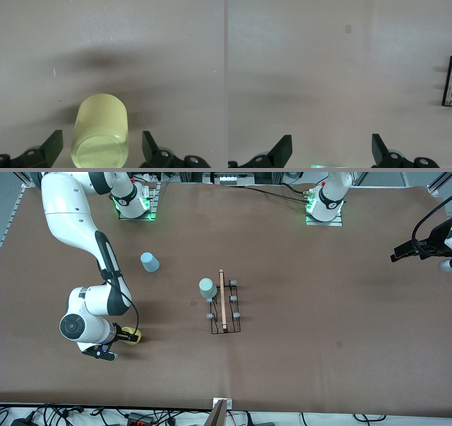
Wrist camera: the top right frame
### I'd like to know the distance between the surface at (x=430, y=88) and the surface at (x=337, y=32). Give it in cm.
About 46.8 centimeters apart.

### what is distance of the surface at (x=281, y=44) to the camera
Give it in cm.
53.1 centimeters from the camera.

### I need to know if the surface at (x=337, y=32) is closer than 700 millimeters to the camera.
yes

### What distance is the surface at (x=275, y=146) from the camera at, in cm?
Close to 12.3 centimeters.

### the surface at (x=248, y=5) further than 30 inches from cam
no

